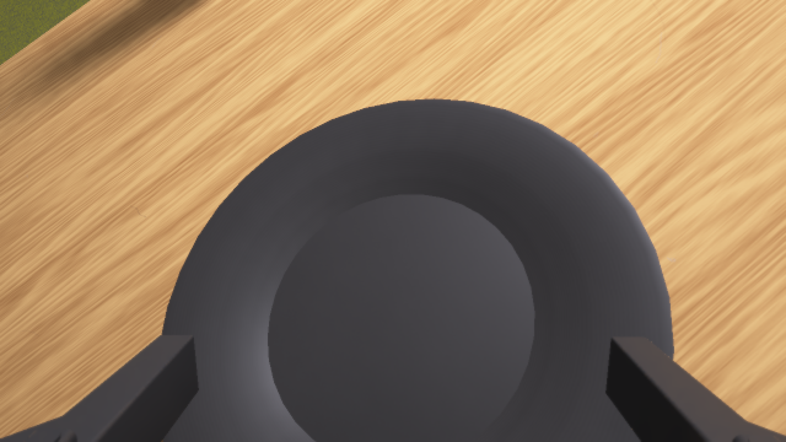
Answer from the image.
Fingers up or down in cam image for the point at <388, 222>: Up.
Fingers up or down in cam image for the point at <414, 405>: Down.
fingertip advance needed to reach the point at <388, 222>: 8 centimetres.
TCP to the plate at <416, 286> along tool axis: 6 centimetres.
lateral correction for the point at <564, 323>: Right.
